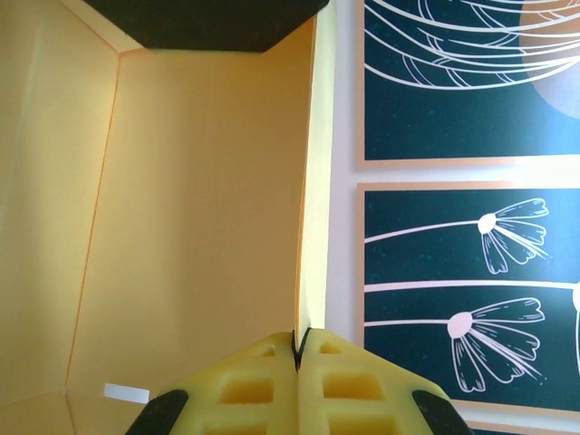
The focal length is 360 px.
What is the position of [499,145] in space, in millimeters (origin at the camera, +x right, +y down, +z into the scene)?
(280, -101, 473)

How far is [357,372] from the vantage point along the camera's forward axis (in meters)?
0.070

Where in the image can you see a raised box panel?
(199,199)

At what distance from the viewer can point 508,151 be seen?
471 millimetres

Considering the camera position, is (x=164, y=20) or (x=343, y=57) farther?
(x=343, y=57)

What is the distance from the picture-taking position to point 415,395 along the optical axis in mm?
60

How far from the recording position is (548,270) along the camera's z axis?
477mm

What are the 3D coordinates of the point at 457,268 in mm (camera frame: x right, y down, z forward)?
(235, 67, 501)

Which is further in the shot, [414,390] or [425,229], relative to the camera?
[425,229]

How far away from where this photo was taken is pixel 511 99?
1.523ft

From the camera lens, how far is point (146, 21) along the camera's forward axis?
92mm

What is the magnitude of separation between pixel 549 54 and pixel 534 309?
33.4cm

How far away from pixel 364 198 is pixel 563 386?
377 millimetres

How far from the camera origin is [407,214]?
1.661ft

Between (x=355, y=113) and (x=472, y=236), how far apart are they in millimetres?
236

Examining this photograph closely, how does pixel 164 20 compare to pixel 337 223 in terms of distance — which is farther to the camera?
pixel 337 223

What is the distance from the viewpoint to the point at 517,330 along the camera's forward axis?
494 millimetres

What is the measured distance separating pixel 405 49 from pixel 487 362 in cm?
45.3
